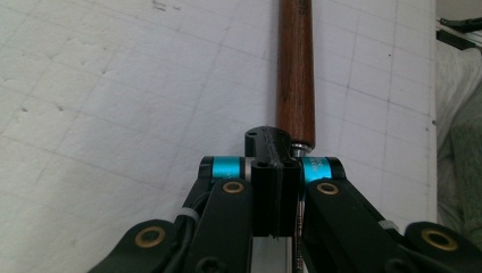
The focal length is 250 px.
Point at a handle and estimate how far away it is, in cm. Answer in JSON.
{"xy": [294, 98], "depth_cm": 11.4}
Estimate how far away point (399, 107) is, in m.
0.13
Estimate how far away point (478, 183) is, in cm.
17.3
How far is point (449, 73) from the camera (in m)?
0.22
